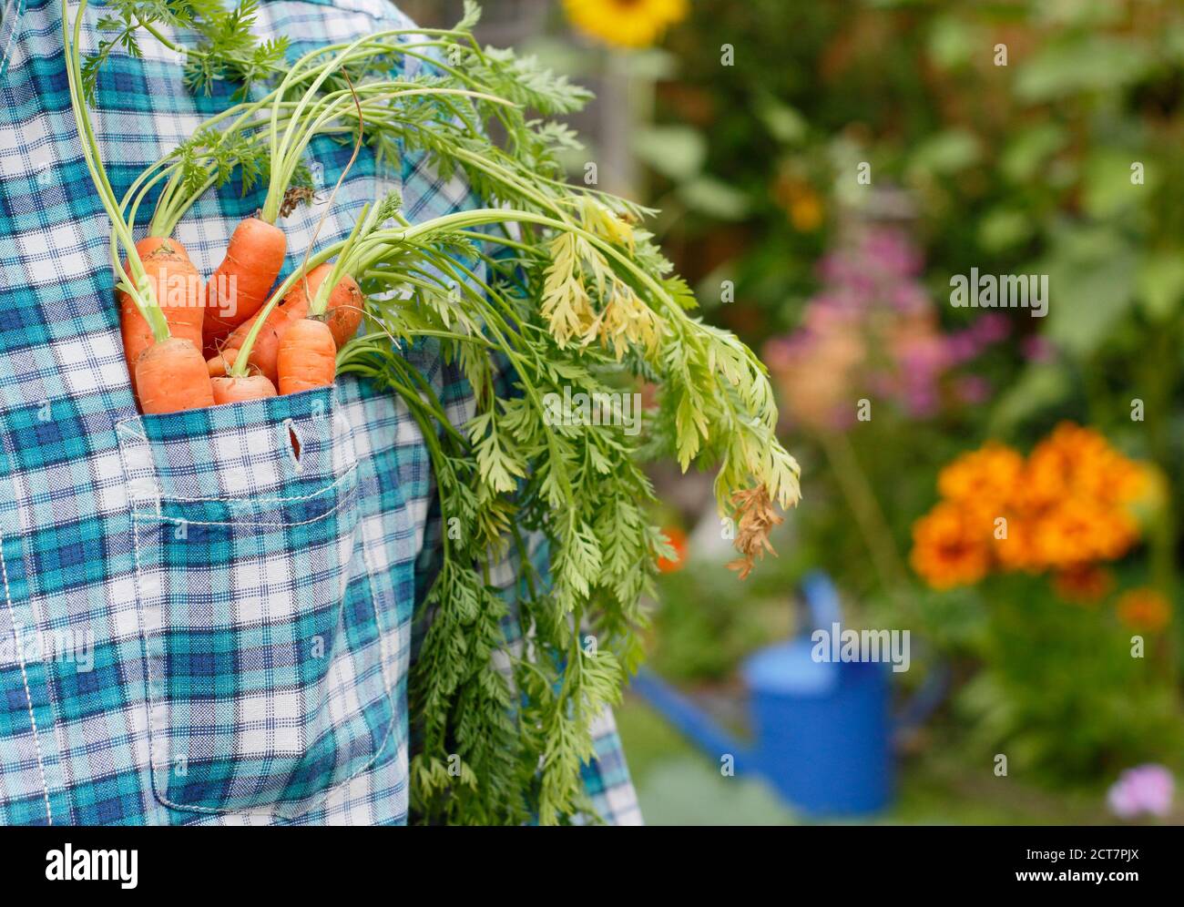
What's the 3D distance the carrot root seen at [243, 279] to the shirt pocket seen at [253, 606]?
Approximately 11.7cm

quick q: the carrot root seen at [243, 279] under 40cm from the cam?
No

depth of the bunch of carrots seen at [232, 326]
Approximately 65.0cm

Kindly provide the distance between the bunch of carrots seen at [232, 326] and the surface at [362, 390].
Approximately 5.5cm

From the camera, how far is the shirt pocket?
Approximately 60.4cm

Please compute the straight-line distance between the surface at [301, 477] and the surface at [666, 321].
Approximately 14.4cm

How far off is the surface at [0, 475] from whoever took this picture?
Approximately 61.1cm

